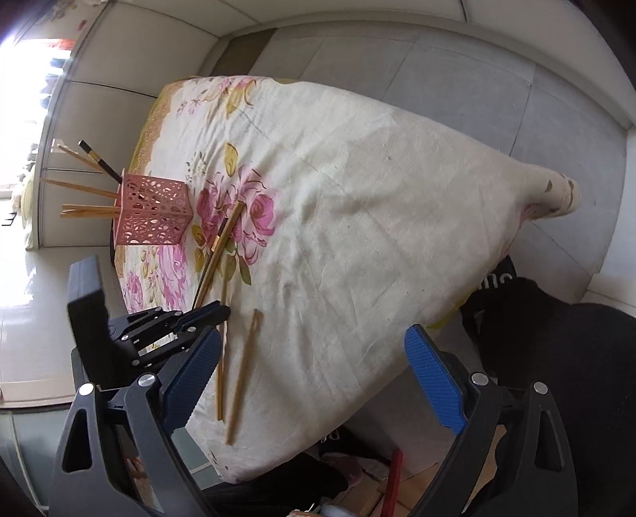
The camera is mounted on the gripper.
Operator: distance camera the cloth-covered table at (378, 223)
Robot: 0.146 m.
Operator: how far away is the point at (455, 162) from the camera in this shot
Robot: 0.116 m.
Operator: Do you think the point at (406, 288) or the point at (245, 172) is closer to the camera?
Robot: The point at (406, 288).
